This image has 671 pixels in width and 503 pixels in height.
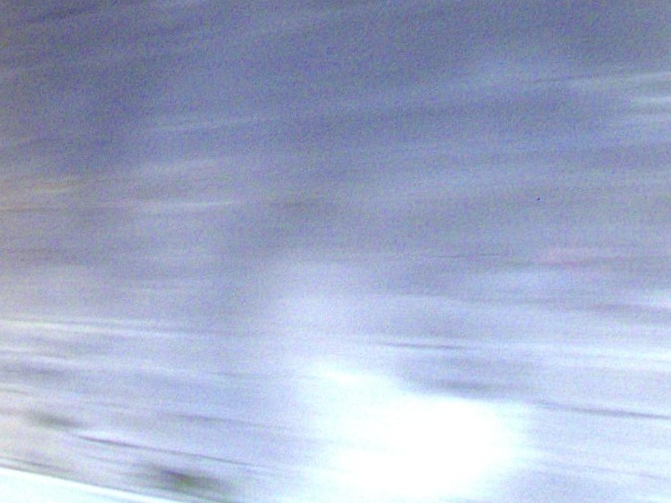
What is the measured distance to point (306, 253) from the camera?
491 centimetres

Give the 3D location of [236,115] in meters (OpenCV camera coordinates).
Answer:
(-0.50, -0.67, 5.09)

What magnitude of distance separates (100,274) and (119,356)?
47 cm

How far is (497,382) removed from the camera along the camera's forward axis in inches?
176

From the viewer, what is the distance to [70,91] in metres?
5.66

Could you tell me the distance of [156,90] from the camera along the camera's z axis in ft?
17.7

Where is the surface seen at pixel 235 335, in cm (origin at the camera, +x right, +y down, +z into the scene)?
(-50, 41, 506)

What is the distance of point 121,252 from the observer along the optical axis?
546 cm

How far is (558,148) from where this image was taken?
4.42 m

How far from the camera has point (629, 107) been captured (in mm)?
4291

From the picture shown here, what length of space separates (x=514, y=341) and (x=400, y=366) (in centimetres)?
50

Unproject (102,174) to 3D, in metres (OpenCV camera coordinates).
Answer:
(-1.30, -0.42, 5.51)

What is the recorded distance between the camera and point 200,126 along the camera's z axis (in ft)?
17.1

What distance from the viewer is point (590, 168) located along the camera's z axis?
172 inches

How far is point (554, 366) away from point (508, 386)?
190 millimetres
